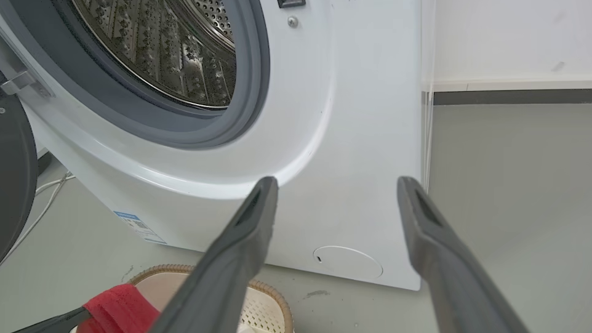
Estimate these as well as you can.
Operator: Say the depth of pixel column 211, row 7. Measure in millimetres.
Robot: About 726 mm.
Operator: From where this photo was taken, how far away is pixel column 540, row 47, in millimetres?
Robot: I'd say 657 mm.
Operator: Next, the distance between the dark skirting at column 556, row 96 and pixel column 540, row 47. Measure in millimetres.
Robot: Somewhere around 152 mm.
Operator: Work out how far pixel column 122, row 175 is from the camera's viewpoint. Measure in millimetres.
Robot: Its depth is about 522 mm.
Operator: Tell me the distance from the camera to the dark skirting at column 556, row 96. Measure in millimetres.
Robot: Around 711 mm.
